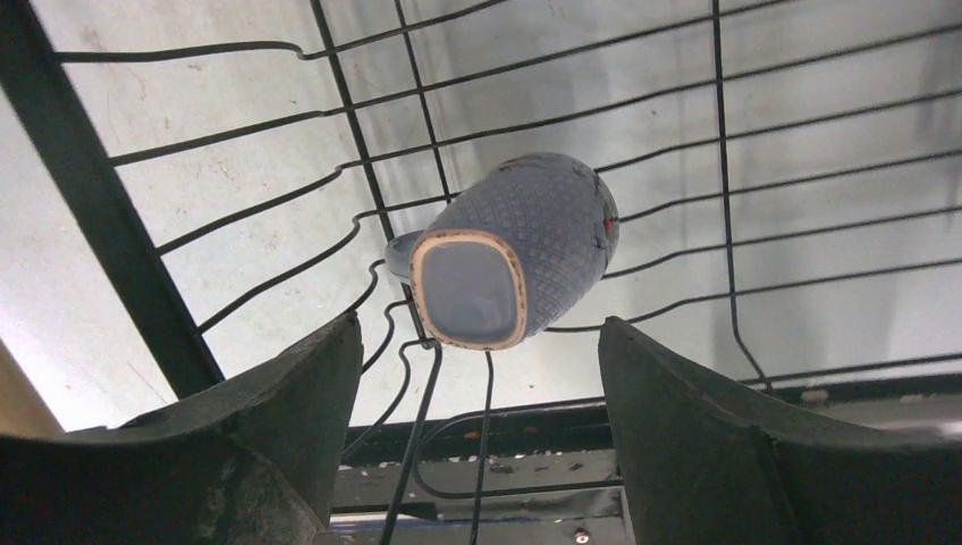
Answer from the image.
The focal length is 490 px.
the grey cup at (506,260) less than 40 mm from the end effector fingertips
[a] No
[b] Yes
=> b
